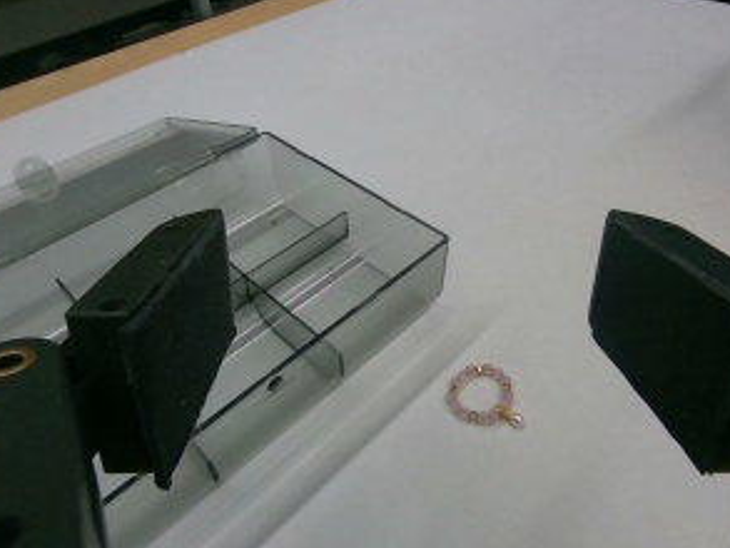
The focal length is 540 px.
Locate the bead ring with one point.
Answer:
[482, 394]

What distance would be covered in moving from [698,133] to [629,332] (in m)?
0.32

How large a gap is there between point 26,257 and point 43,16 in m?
1.59

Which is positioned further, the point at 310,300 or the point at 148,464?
the point at 310,300

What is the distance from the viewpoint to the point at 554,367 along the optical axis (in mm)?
227

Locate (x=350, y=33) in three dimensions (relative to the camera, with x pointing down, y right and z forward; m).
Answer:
(-0.217, -0.013, 0.485)

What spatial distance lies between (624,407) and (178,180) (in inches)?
8.71

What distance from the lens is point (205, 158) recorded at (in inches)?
10.48

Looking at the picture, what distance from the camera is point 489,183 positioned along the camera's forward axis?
0.32 m

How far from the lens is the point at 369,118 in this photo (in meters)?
0.38

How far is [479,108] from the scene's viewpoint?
384 millimetres

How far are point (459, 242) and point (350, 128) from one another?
0.13m

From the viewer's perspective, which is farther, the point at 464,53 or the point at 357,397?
the point at 464,53

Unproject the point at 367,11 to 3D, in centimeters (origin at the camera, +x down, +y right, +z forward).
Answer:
(-25.7, 0.2, 52.5)

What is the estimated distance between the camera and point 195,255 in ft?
0.30

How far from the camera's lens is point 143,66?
47.6 cm

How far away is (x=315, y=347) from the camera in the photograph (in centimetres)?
18.8

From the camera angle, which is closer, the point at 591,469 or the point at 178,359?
the point at 178,359
